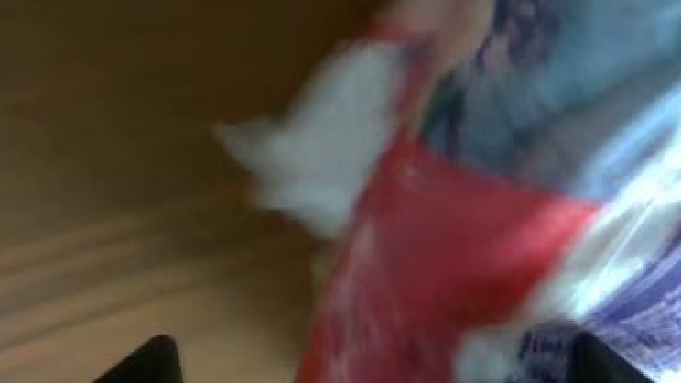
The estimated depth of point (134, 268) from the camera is 17.2 cm.
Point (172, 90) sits 16.0 cm from the camera.
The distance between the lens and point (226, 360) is 18.7 cm.
